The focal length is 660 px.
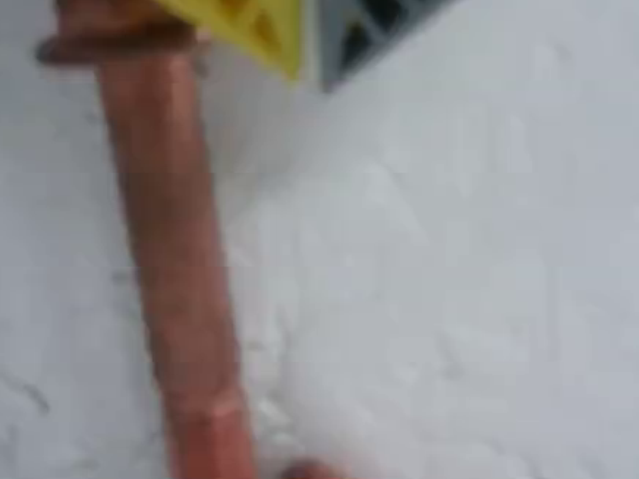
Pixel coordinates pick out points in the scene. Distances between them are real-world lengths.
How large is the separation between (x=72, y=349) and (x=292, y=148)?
0.060 meters

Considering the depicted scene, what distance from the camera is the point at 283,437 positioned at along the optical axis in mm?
140

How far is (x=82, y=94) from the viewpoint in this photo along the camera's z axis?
0.394 ft

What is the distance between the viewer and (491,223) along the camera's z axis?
128mm

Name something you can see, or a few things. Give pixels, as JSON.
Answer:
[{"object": "copper bolt", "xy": [166, 279]}]

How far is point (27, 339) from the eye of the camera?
0.434 ft

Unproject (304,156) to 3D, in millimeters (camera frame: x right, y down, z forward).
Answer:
(-3, -16, 126)

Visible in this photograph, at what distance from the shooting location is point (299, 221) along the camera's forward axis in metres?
0.129

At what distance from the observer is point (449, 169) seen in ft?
0.411

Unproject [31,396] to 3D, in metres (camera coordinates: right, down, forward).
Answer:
(-0.059, 0.032, 0.135)

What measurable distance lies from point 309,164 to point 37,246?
2.17 inches

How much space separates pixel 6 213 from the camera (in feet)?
0.414

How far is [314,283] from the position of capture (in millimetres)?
132

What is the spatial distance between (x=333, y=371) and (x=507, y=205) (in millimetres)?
48
